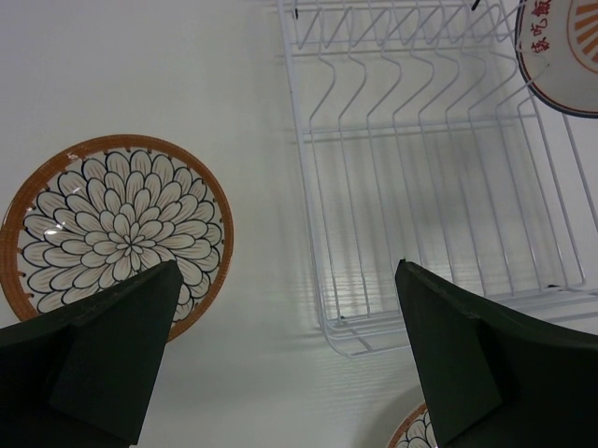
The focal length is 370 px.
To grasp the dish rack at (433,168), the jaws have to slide right.
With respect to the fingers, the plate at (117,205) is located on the left.
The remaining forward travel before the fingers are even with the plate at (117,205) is 16.5 centimetres.
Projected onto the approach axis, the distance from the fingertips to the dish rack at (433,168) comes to 22.9 centimetres.
